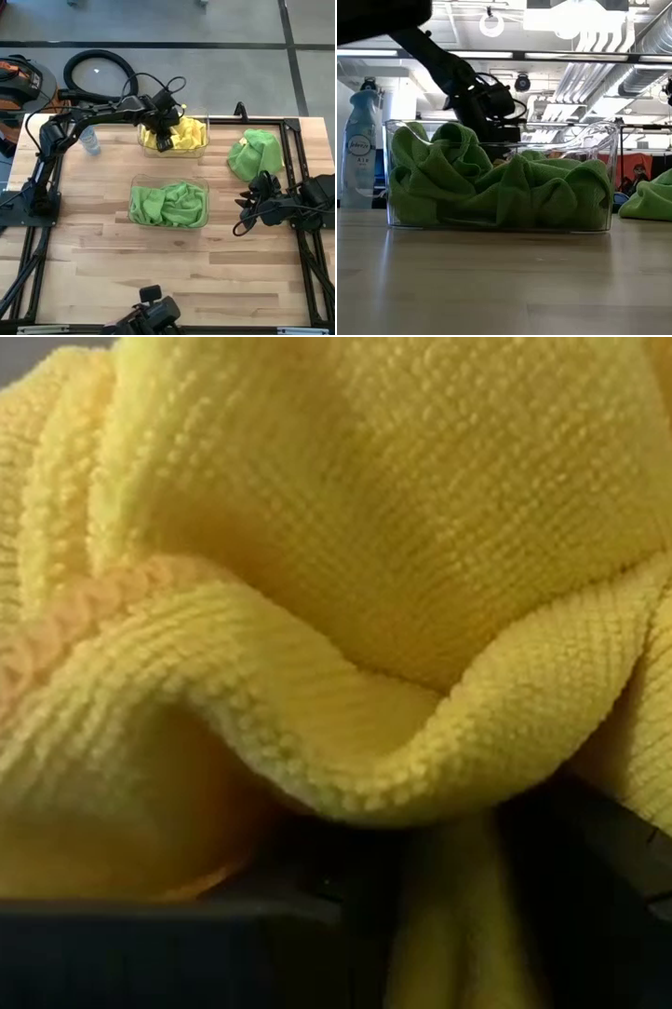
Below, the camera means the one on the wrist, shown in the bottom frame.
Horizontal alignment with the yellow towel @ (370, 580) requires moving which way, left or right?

left

